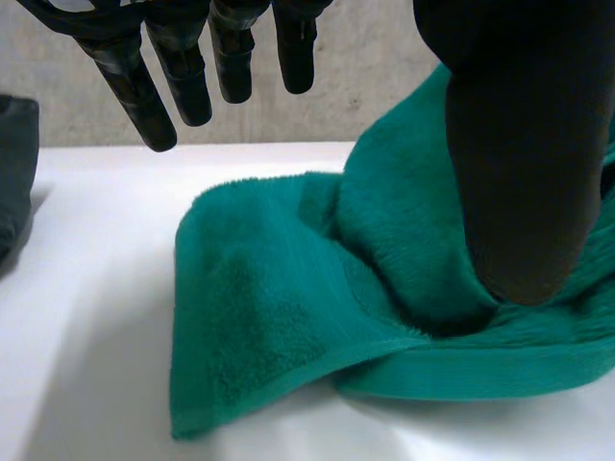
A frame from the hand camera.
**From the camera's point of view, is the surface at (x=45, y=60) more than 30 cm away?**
Yes.

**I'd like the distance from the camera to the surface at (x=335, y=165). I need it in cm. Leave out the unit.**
54.5

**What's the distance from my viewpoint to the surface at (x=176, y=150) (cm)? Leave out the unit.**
60.4

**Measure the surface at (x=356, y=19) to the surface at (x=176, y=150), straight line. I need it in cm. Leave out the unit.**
39.4

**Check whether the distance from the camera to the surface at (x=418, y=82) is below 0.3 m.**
No.

